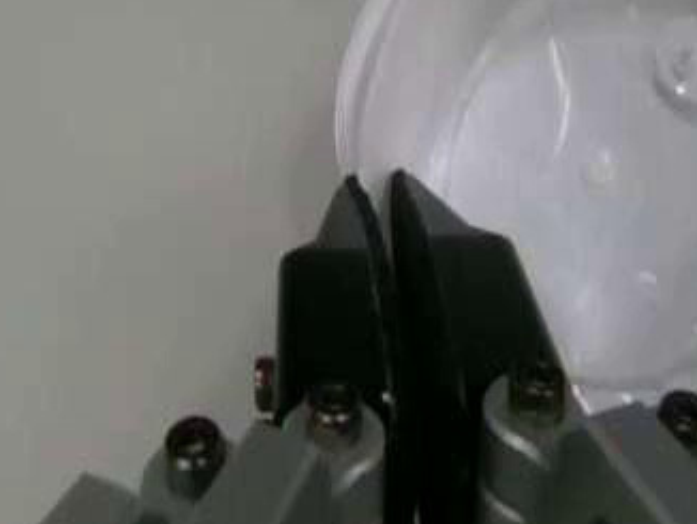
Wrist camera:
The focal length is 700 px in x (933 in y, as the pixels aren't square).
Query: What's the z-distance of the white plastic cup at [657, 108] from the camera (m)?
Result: around 0.160m
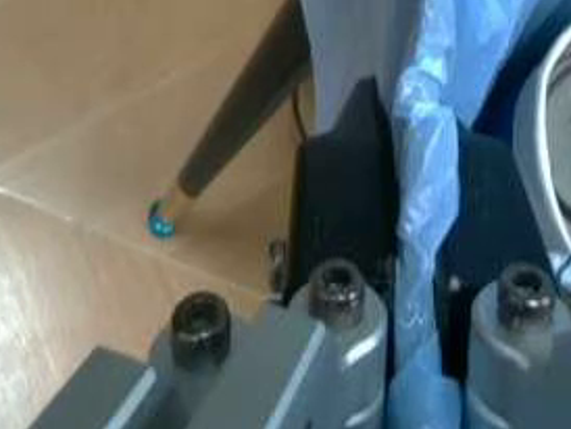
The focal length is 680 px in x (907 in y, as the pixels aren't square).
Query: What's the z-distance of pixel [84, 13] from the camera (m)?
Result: around 0.777m
